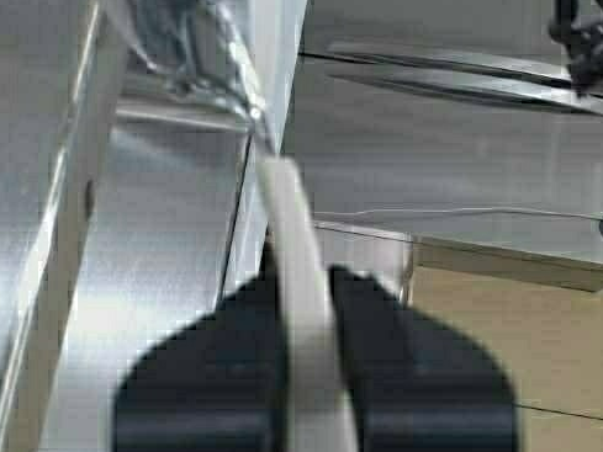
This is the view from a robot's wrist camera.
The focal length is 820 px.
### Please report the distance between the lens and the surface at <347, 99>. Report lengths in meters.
I'd say 1.442 meters.

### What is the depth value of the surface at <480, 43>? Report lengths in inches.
I'd estimate 56.3 inches.

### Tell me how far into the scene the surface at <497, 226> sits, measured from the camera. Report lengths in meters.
Looks like 1.355 meters.

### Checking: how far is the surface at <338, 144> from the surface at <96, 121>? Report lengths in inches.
Around 42.1 inches, point to point.

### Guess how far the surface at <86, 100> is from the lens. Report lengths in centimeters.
Roughly 37.0 centimeters from the viewpoint.

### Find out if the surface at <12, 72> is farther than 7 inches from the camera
yes

